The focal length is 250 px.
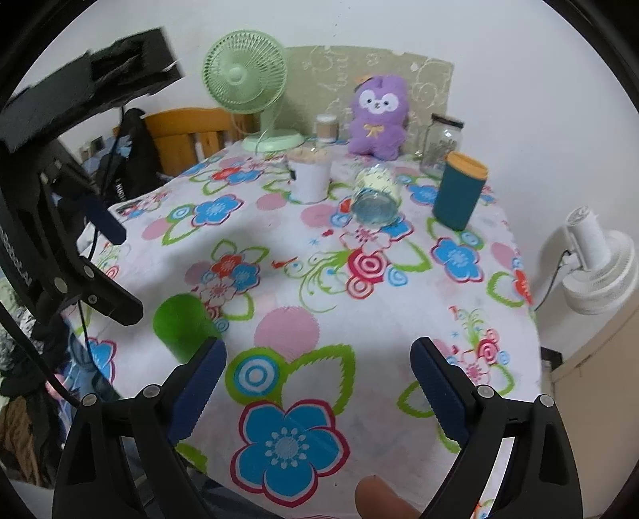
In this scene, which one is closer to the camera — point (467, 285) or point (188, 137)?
point (467, 285)

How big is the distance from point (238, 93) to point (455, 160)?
460mm

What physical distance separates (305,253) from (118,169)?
95.4cm

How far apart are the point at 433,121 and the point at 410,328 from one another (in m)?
0.43

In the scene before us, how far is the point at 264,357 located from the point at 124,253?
0.956ft

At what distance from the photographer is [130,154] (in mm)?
685

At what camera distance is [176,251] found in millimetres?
295

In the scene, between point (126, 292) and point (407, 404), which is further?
point (407, 404)

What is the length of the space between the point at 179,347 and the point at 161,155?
1.08 meters

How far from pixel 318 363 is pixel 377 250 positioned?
15.8cm

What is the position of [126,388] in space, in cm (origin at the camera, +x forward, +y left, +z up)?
(16.2, 18.3, -11.1)

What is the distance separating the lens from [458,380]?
0.249 feet

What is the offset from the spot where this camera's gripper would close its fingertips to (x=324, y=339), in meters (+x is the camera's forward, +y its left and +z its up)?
(0.085, -0.004, -0.023)

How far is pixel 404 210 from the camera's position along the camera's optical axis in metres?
0.36

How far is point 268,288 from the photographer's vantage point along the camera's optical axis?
25.4 centimetres

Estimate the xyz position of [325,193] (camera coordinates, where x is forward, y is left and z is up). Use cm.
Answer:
(37.0, -1.1, 12.4)

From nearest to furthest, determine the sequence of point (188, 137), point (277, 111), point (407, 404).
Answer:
point (407, 404), point (277, 111), point (188, 137)

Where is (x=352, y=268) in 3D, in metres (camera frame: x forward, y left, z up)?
(0.273, -0.038, 0.004)

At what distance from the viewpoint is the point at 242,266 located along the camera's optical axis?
0.28 metres

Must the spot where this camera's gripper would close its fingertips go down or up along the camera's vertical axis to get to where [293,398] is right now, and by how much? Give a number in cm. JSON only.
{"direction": "down", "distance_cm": 6.3}

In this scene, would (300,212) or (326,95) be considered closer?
(300,212)

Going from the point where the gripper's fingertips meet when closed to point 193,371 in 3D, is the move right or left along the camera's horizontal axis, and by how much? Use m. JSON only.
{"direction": "left", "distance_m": 0.050}

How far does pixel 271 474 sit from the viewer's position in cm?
13.1

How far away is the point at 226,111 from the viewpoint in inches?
24.48

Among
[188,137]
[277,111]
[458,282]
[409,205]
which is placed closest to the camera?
[458,282]

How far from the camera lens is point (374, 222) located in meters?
0.33

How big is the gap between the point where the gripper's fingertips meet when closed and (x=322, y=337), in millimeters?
89
